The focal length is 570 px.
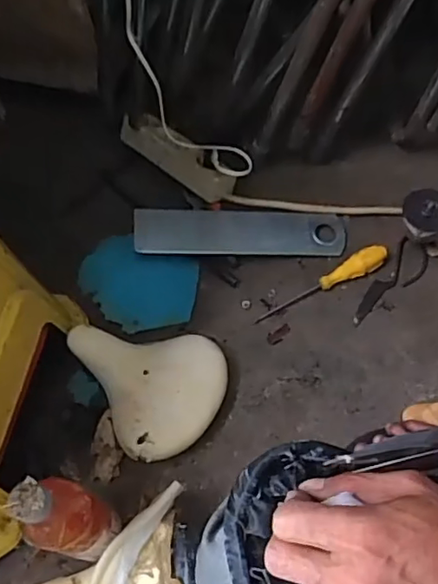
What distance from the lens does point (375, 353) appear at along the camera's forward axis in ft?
2.55

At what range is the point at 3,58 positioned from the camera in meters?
0.94

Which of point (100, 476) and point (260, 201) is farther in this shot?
point (260, 201)

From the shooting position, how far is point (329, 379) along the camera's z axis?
0.76 meters

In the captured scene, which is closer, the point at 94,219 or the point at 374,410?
the point at 374,410

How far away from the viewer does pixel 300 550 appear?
0.917 ft

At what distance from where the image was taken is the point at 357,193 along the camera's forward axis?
929 mm

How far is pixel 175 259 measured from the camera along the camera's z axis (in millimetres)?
843

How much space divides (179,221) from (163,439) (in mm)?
328

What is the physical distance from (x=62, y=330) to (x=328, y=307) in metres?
0.37

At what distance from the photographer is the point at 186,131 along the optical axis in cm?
97.4

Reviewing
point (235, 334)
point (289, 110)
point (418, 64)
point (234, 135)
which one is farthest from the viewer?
point (418, 64)

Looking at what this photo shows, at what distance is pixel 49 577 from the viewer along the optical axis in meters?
0.63

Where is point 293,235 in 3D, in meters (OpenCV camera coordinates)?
(0.113, -0.078, 0.868)

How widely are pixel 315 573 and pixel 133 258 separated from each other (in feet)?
2.12

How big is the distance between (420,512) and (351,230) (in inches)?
26.65

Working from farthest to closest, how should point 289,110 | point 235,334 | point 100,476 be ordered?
point 289,110, point 235,334, point 100,476

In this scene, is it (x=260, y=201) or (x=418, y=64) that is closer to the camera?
(x=260, y=201)

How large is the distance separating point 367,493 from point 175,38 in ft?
2.50

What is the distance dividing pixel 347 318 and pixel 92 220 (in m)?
0.42

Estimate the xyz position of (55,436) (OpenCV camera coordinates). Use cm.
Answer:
(-20.6, 18.6, 71.4)

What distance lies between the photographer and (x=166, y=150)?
0.92 meters

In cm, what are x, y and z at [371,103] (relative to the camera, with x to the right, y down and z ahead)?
(31.4, -37.1, 122.5)
